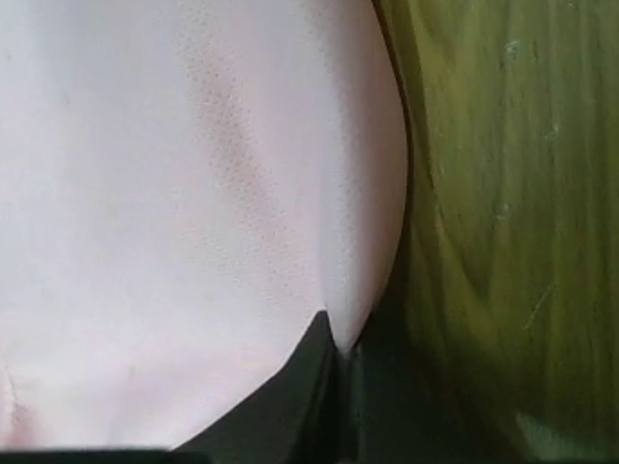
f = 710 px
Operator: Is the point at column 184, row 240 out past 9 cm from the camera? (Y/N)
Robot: Y
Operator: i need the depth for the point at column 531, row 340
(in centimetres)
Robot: about 12.7 cm
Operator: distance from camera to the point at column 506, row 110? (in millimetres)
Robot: about 119 mm
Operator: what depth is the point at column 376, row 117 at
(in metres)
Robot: about 0.130 m
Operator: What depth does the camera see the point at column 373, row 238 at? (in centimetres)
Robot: about 13.5 cm
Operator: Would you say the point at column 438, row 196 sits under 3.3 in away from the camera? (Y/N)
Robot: N
